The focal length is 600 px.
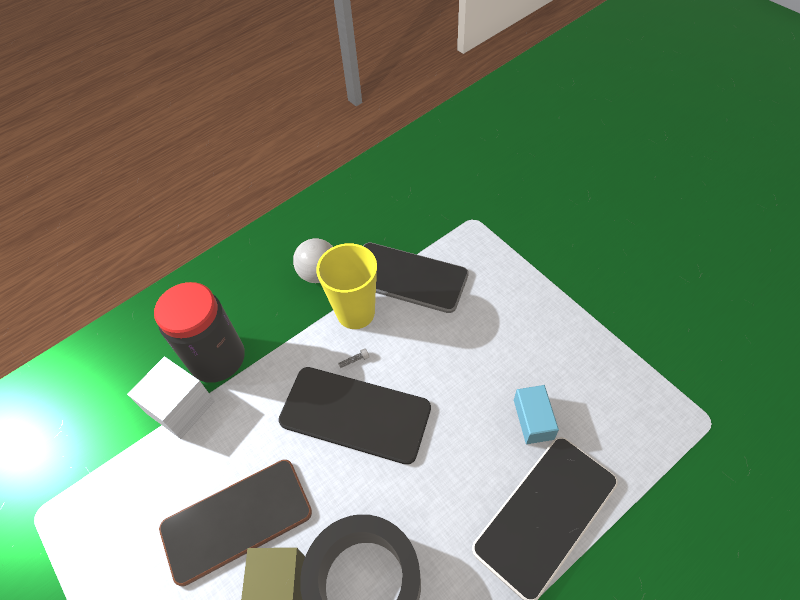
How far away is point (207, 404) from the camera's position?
0.682 meters

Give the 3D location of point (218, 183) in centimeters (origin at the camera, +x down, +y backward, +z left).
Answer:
(-40.5, -208.5, 63.1)

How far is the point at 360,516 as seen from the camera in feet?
1.861

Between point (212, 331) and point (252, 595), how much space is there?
0.843 ft

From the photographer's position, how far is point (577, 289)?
755 mm

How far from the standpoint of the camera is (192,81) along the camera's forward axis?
240.5 cm

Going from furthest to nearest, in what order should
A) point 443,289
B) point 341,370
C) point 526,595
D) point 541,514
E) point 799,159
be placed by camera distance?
point 799,159 > point 443,289 > point 341,370 > point 541,514 > point 526,595

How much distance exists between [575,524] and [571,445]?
81 mm

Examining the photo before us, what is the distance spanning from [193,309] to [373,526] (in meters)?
0.283

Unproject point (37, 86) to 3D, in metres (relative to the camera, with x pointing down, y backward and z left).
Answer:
(-0.866, -2.433, 1.471)

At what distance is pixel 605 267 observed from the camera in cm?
77.2

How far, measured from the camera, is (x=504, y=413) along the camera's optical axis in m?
0.668

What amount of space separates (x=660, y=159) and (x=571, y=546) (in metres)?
0.571

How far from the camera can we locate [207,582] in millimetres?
586

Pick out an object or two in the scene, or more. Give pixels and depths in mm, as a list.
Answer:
- block [535,414]: 632 mm
- cube [172,397]: 637 mm

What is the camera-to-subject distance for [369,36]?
251.8 centimetres

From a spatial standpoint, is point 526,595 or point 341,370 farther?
point 341,370

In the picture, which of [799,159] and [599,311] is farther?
[799,159]
